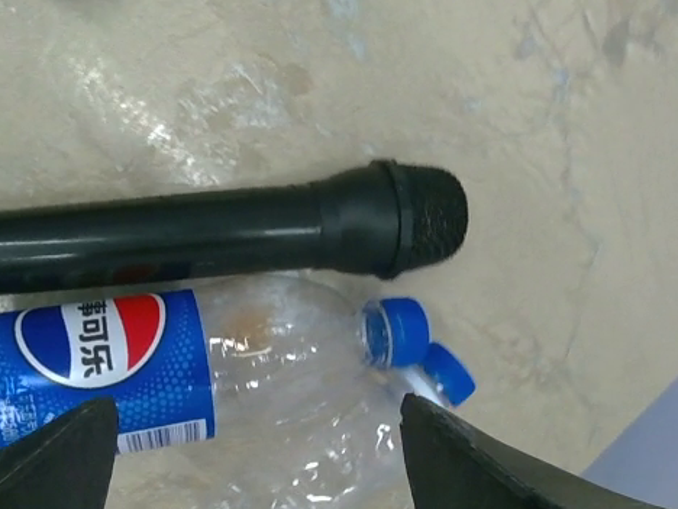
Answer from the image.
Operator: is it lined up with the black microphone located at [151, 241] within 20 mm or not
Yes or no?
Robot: No.
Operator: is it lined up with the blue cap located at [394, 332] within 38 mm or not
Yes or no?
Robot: No.
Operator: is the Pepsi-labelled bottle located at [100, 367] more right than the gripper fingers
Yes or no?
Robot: No.
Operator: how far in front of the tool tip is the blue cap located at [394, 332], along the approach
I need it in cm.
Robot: 7.2 cm.
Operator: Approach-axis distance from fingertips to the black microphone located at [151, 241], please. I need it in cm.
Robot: 8.1 cm.
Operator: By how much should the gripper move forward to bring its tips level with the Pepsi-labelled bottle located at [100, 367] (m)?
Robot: 0.037 m.
